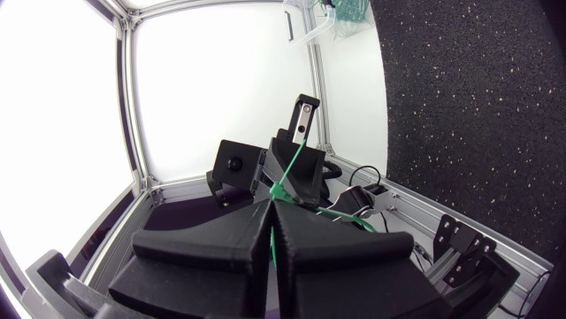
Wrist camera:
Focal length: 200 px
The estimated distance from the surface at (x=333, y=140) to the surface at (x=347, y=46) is 14.8in.
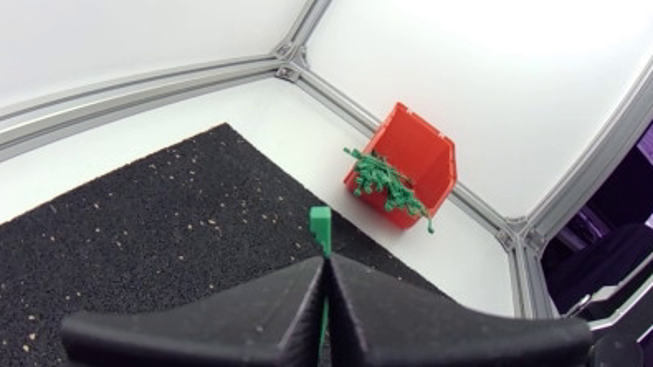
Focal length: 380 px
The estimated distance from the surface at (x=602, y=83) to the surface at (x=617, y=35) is 4.7in.
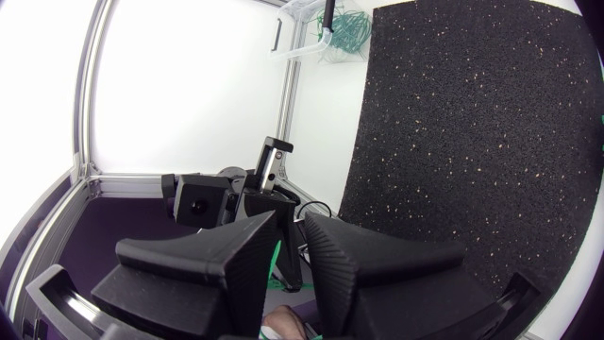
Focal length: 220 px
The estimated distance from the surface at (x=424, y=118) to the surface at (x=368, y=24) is 11.8in.
